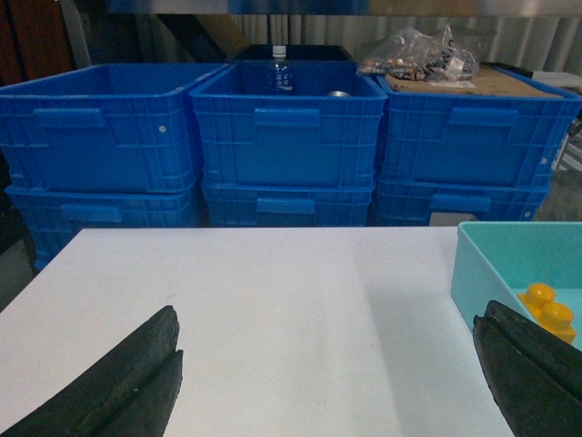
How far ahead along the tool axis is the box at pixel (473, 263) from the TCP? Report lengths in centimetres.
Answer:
25 centimetres.
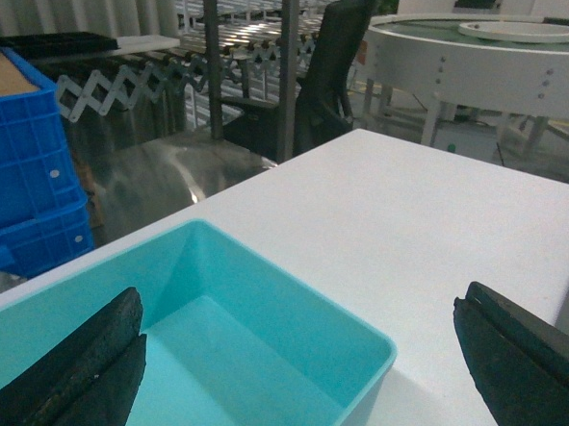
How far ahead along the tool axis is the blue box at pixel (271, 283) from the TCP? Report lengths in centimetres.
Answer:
19 centimetres.
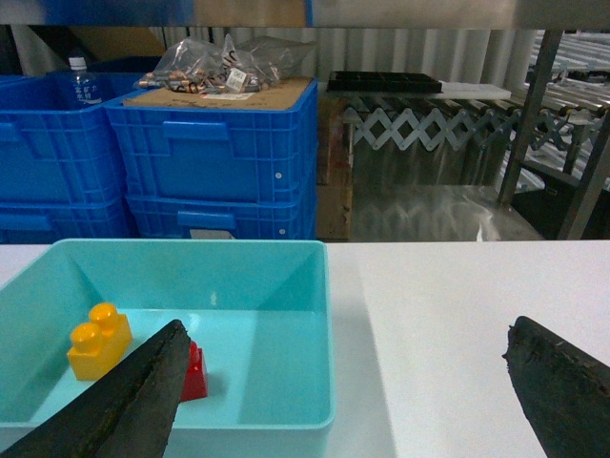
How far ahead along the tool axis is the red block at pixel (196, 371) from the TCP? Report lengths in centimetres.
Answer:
17 centimetres.
